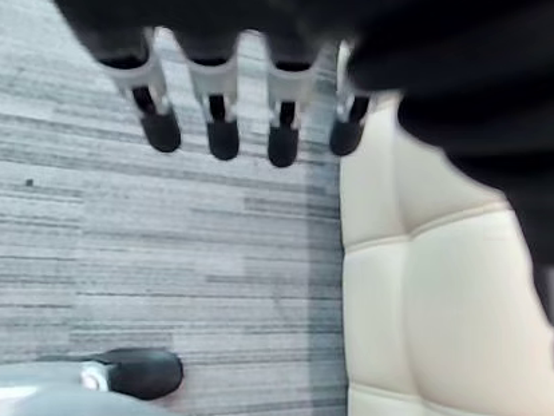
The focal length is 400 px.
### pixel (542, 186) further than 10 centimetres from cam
no

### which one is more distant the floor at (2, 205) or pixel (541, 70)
the floor at (2, 205)

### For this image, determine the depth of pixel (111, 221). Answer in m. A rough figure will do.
0.57 metres

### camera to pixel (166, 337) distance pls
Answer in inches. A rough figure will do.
22 inches

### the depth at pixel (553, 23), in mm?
57 millimetres

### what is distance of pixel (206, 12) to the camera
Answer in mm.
81 millimetres

